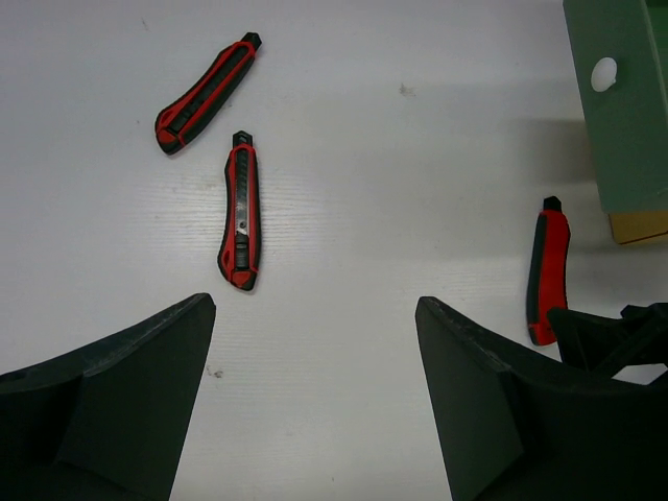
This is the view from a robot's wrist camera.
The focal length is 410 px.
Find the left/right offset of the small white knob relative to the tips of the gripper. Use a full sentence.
The side-to-side move that centers the gripper on the small white knob is 19.1 cm to the right.

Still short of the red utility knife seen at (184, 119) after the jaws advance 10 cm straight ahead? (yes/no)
yes

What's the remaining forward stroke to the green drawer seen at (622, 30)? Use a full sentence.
The forward offset of the green drawer from the gripper's fingertips along the tool axis is 20.0 cm.

